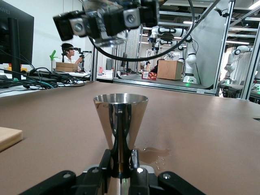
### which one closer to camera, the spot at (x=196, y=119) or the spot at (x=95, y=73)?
the spot at (x=196, y=119)

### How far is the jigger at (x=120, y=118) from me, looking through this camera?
~4.1 in

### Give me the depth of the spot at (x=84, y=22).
~9.2 in

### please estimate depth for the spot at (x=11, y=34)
~31.6 in

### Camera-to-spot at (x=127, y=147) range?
~4.6 in

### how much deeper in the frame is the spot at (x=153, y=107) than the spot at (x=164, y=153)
~13.4 in

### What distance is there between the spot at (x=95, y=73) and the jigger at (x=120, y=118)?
~49.2 in

